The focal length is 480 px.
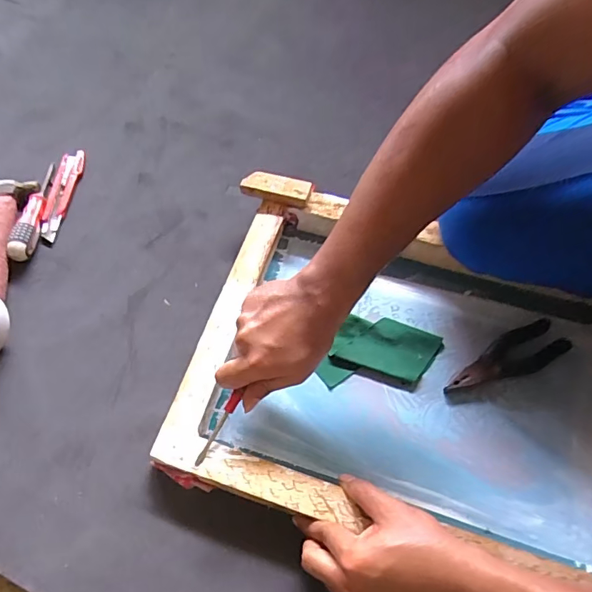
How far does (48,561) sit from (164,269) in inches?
13.59

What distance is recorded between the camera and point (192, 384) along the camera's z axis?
1.563ft

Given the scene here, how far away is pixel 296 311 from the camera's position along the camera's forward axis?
435 mm

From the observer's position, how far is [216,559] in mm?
422

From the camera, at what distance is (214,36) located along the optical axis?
2.706 ft

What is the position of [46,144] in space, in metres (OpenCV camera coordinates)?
(-0.352, -0.211, 0.662)

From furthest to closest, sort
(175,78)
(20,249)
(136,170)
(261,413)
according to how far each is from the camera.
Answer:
(175,78), (136,170), (20,249), (261,413)

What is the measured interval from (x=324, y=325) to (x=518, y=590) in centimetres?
24.8

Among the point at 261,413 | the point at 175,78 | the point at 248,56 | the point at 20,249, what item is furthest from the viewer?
the point at 248,56

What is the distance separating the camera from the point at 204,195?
659 millimetres

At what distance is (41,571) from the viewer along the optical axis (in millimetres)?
394

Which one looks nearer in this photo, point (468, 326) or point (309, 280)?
point (309, 280)

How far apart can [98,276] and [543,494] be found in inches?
21.20

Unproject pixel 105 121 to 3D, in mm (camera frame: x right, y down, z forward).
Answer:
(-279, -251, 697)

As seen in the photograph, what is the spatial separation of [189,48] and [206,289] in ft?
1.47

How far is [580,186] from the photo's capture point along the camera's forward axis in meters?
0.46

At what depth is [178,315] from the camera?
564mm

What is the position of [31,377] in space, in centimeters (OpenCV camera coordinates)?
(-29.7, 9.1, 49.6)

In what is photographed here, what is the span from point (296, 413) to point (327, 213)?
9.75 inches

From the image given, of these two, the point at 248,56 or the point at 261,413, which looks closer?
the point at 261,413

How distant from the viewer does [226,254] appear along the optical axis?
23.78 inches

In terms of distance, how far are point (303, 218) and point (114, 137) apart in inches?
12.32

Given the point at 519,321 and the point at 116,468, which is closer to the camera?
the point at 116,468
